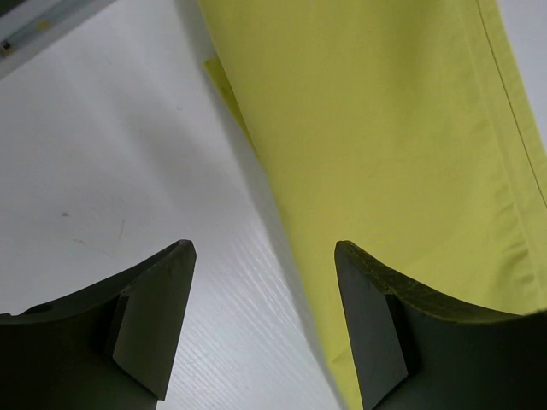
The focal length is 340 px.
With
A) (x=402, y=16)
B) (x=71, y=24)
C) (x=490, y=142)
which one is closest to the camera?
(x=71, y=24)

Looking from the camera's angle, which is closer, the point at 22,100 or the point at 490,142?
the point at 22,100

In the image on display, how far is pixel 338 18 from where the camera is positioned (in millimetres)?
199

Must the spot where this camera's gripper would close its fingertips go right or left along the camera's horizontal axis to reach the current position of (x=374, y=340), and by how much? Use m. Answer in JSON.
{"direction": "right", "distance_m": 0.033}

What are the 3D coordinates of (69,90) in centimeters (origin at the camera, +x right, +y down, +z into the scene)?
(-11.1, -6.4, 17.8)

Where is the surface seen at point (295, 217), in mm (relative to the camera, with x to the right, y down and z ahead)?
(12, 5, 214)

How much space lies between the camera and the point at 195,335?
21.6 centimetres

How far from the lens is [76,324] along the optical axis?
6.4cm

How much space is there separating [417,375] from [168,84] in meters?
0.18

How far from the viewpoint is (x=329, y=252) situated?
22.2 centimetres

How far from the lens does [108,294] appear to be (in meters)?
0.09

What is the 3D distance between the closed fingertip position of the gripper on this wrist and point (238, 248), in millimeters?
65

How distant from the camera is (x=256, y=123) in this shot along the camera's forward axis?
0.650ft

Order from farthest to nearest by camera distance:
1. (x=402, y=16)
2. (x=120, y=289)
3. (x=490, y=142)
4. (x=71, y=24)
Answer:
(x=490, y=142) → (x=402, y=16) → (x=71, y=24) → (x=120, y=289)

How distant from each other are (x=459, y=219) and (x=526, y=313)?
10.5 centimetres

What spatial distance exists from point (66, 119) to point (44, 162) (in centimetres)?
2.7

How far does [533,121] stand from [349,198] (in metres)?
0.15

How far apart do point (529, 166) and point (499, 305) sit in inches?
4.25

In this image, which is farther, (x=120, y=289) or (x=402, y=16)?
(x=402, y=16)

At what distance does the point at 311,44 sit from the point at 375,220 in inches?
4.66

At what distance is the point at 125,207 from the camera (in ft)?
0.64

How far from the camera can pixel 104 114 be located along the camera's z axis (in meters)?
0.18

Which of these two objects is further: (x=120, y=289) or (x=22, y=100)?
(x=22, y=100)

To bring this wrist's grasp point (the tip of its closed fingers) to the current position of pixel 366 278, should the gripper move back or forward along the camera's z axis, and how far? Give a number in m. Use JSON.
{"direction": "back", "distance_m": 0.050}

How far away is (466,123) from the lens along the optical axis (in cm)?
22.7

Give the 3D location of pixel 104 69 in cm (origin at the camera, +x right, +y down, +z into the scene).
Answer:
(-9.3, -7.6, 18.0)

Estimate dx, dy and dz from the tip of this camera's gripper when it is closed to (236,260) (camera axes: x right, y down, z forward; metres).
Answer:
(-0.019, 0.016, 0.063)
